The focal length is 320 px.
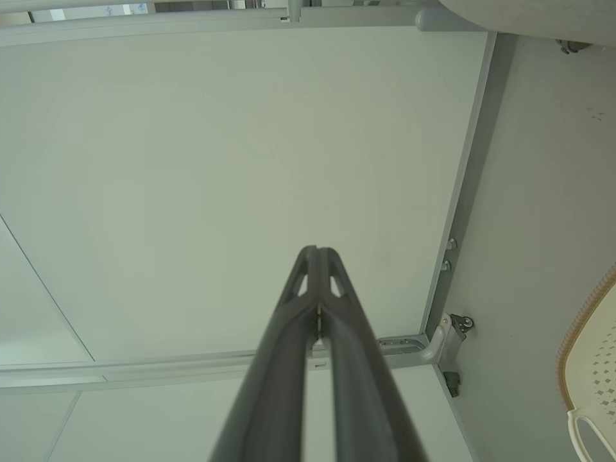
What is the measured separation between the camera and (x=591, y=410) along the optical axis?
39.2cm

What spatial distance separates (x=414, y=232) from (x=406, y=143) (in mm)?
263

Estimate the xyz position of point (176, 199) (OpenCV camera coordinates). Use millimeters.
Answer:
(-329, -78, 785)

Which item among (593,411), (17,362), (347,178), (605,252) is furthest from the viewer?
(17,362)

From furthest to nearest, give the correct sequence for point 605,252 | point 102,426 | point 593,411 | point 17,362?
1. point 17,362
2. point 102,426
3. point 605,252
4. point 593,411

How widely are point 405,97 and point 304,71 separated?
228mm

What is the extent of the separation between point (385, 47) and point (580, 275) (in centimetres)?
56.6

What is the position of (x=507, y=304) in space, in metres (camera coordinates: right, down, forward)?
(0.483, 0.178, 0.755)

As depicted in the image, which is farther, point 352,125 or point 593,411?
point 352,125

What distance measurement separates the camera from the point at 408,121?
71.8 cm

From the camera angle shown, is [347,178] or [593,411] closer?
[593,411]

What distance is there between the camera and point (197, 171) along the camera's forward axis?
2.467 feet

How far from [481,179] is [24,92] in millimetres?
1073

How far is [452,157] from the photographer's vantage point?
30.40 inches

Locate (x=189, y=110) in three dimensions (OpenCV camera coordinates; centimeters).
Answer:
(-25.6, -26.2, 67.8)

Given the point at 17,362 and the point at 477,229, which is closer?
the point at 477,229

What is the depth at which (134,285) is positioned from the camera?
920mm

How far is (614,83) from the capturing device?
45.8 centimetres

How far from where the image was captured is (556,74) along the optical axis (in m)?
0.560

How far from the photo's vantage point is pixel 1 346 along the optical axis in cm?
102.5

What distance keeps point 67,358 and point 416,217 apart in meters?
1.249

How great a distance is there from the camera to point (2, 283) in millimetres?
883

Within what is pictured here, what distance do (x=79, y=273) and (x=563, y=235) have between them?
3.844ft
